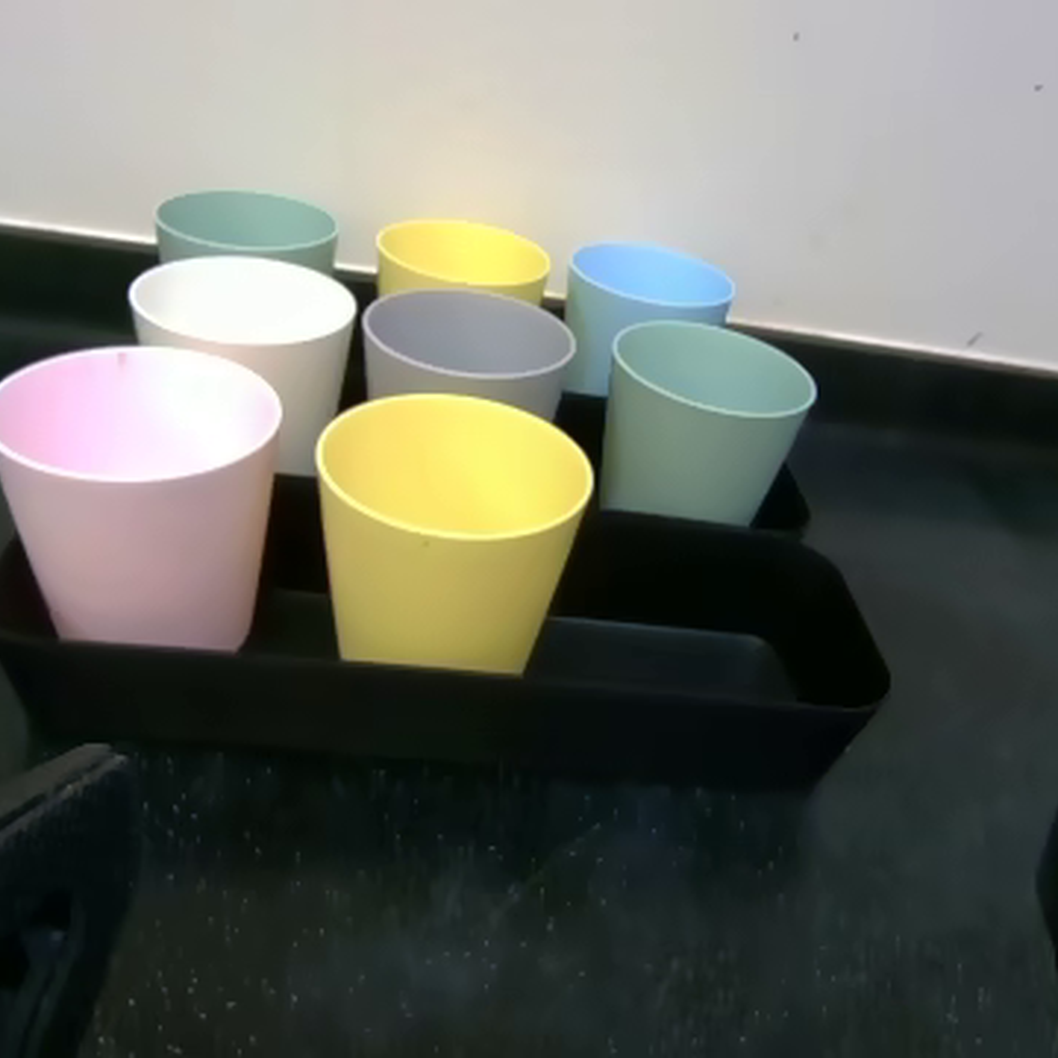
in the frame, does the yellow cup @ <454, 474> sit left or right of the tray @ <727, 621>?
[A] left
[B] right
[A]
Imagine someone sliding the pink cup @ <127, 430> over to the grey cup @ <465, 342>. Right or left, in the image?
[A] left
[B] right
[B]
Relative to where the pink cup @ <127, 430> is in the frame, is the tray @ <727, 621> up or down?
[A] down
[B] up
[A]
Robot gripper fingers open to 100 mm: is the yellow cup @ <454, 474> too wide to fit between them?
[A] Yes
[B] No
[B]
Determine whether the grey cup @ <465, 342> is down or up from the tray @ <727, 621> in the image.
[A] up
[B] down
[A]
